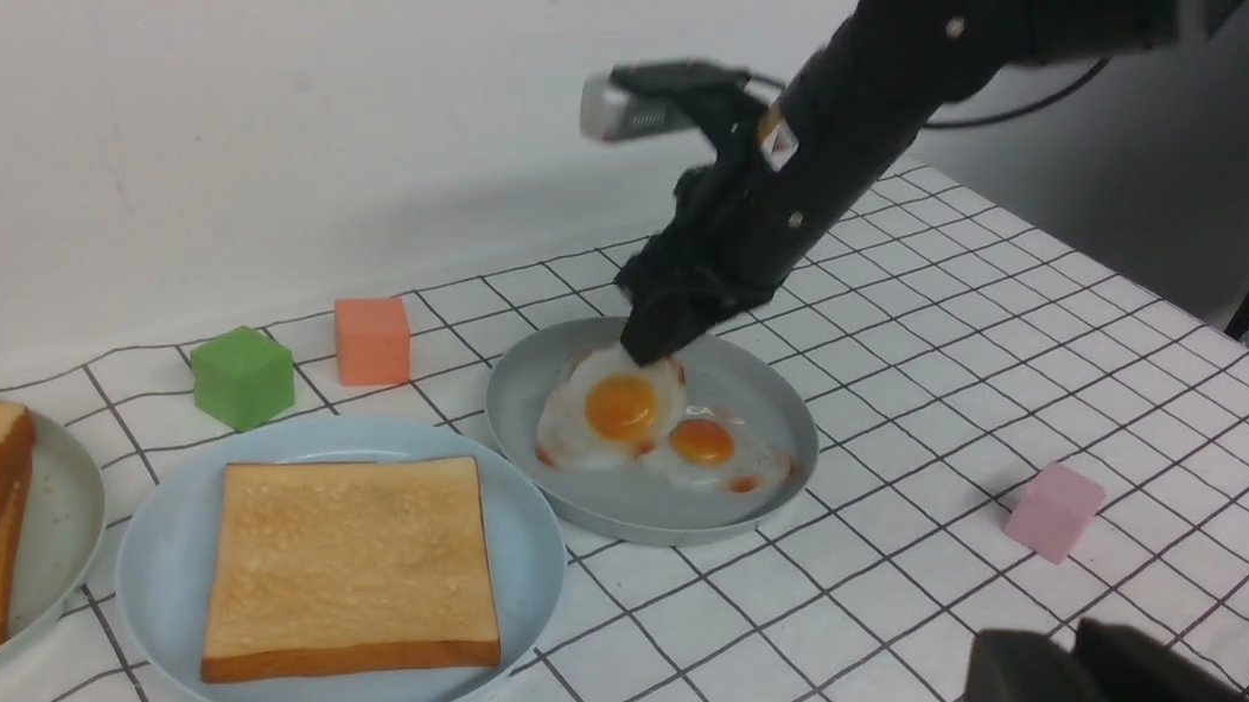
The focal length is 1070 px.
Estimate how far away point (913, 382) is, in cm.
74.8
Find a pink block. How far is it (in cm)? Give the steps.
Location: (1063, 496)
Endpoints: (1033, 549), (1077, 473)
Span in the image = √((1077 − 1033)² + (549 − 473)²) = 88 px
True span ≈ 5.2 cm
Distance from the camera = focal length × true span / span in the image = 1070 × 5.2 / 88 = 63.2 cm
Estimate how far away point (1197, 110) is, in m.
1.356
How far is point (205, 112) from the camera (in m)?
0.562
